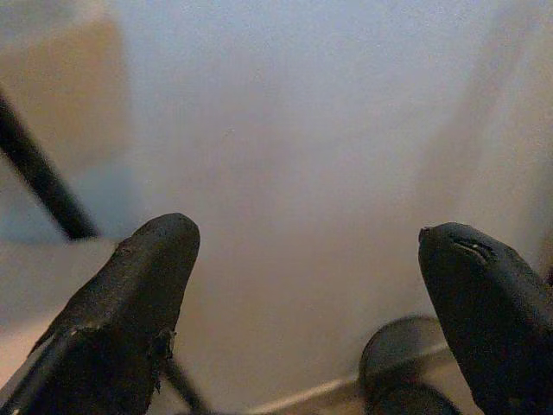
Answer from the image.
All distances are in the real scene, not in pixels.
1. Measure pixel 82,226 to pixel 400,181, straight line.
around 38.4 centimetres
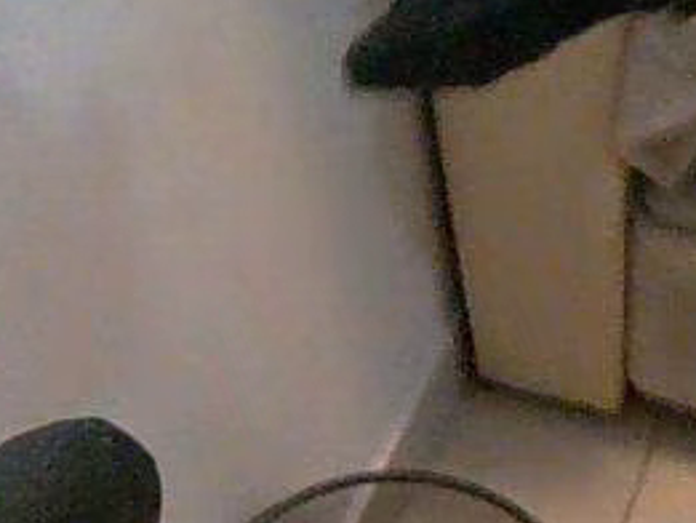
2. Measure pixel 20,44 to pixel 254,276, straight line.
around 21.9 centimetres
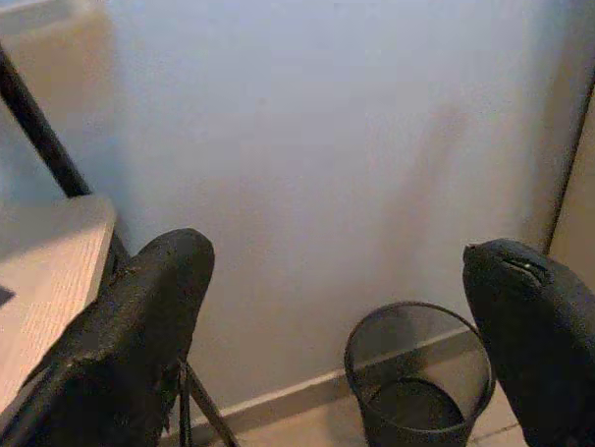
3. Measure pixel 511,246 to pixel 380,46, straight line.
around 48.4 centimetres
